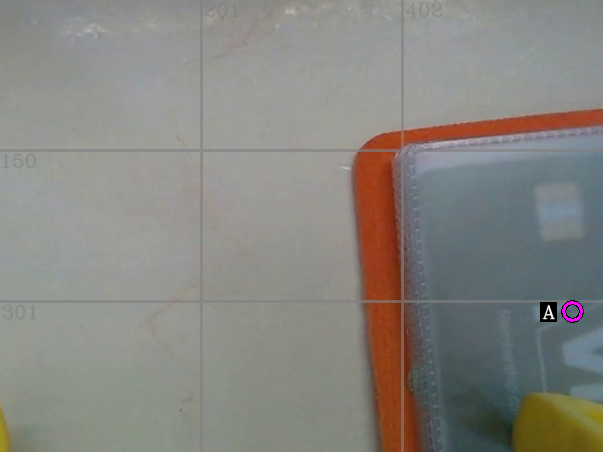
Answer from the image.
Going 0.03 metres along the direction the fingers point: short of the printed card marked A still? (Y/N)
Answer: N.
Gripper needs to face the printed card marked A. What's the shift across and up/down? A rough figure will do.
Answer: Right: 0.06 metres and up: 0.01 metres.
